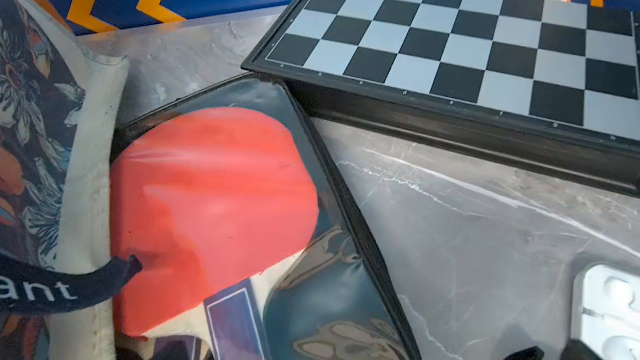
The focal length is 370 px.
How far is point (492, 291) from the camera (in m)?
0.232
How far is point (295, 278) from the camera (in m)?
0.223
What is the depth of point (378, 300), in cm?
21.1
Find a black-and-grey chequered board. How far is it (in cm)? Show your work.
Location: (534, 58)
Endpoints: (291, 21), (639, 77)
Size in the image = √((639 - 291)² + (77 - 21)²) = 352 px
True size ≈ 29.1 cm
Depth = focal length · true size / size in the image = 370 · 29.1 / 352 = 30.6 cm
